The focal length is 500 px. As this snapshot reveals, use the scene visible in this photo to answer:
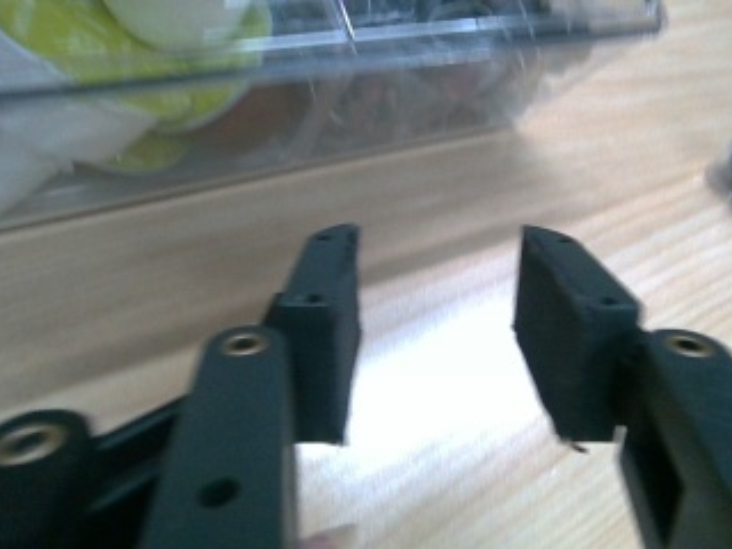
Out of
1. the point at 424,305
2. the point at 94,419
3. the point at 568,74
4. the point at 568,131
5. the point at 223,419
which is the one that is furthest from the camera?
the point at 568,131

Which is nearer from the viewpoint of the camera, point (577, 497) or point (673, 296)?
point (577, 497)

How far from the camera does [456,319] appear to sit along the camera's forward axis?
0.593 ft

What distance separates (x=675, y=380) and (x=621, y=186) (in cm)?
20.7

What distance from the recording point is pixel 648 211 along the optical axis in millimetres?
232

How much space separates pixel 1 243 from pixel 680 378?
0.20 metres

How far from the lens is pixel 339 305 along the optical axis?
83 mm

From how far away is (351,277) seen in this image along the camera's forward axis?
0.09 metres

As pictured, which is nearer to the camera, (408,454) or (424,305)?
(408,454)

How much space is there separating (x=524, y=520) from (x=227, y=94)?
5.99 inches

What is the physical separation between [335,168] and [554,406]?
0.510 ft

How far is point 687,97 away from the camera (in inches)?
11.97

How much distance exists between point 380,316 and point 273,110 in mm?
78

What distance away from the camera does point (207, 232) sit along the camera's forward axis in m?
0.19

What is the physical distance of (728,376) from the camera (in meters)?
0.06

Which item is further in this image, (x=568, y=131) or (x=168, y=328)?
(x=568, y=131)

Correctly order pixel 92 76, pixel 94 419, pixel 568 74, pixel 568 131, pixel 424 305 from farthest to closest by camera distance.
pixel 568 131 → pixel 568 74 → pixel 424 305 → pixel 94 419 → pixel 92 76

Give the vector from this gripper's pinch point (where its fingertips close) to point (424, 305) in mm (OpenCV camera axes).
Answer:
(3, 9, 72)

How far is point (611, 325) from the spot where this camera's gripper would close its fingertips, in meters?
0.04

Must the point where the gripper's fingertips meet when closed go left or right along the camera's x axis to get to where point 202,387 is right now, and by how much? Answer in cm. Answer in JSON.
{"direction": "left", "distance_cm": 4.1}

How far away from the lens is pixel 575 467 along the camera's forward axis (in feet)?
0.50

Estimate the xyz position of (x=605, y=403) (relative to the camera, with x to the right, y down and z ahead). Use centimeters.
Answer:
(4.0, 2.2, 8.0)

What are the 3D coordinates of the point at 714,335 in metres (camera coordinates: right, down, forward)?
(0.144, 0.025, 0.193)

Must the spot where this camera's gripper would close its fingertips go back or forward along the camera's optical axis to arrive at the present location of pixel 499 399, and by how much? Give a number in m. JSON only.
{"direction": "forward", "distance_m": 0.054}

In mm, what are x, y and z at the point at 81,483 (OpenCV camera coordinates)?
(-32, 24, 58)

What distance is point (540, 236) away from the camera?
0.10 m

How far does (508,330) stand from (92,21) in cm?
15.3
